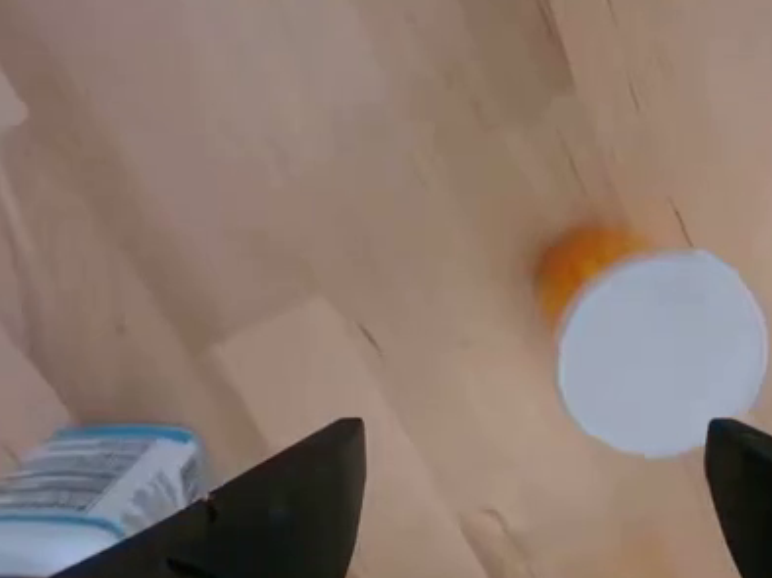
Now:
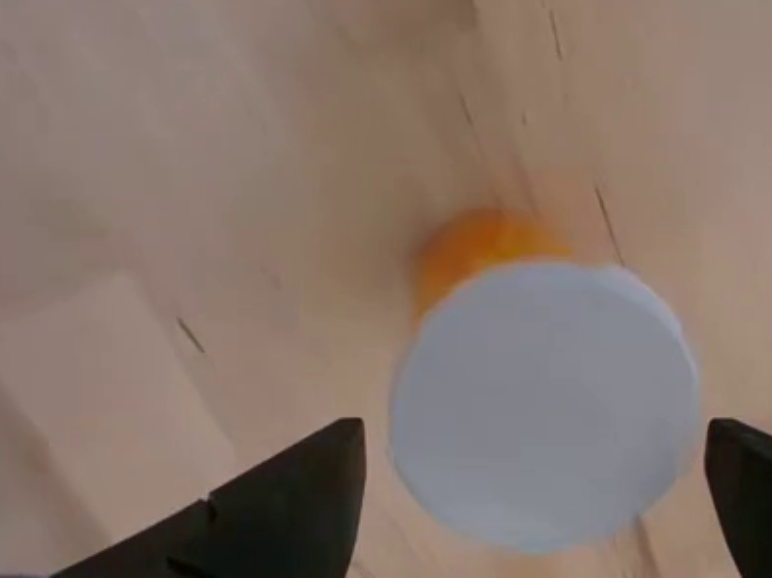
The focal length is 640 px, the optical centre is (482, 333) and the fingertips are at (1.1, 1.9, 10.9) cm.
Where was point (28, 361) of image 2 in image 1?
[253, 365]
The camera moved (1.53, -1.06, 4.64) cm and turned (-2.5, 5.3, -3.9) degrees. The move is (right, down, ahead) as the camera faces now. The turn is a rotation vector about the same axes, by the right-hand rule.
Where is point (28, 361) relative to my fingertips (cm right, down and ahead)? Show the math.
Same point in image 1: (253, 365)
Lens distortion: small
Corrected for the turn = (253, 365) rotated by (2.5, -5.3, 3.9) degrees = (183, 319)
Disparity in x = 183 - 28 = 155 px
Pixels from centre = 183 - 482 = -299 px
Depth = (focal length * move right - pixels from centre * move ahead) / disparity = (640 * 1.53 - (-299) * 4.64) / 155 = (979.2 - (-1387.36)) / 155 = 2366.56 / 155 = 15.3 cm
Right of the camera = (x - centre x) * depth / focal length = (28 - 482) * 15.3 / 640 = -10.9 cm
Down from the camera = (y - centre y) * depth / focal length = (361 - 333) * 15.3 / 640 = 0.7 cm
From the fingertips = (right, down, depth) - fingertips = (-10.9, 0.7, 15.3) - (1.1, 1.9, 10.9) = (-12.0, -1.2, 4.4) cm
Between the fingers? no
